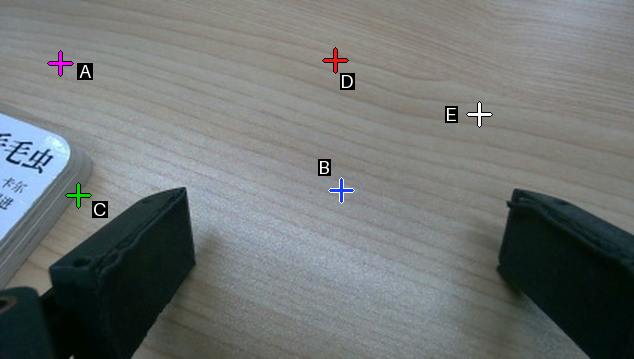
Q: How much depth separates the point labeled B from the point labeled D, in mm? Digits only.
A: 27
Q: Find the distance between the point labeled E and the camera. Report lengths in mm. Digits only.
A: 120
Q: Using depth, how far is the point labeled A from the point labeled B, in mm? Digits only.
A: 128
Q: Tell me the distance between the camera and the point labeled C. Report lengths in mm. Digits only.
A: 106
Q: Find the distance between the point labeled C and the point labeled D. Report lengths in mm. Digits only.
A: 105
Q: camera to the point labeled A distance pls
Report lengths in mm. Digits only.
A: 134
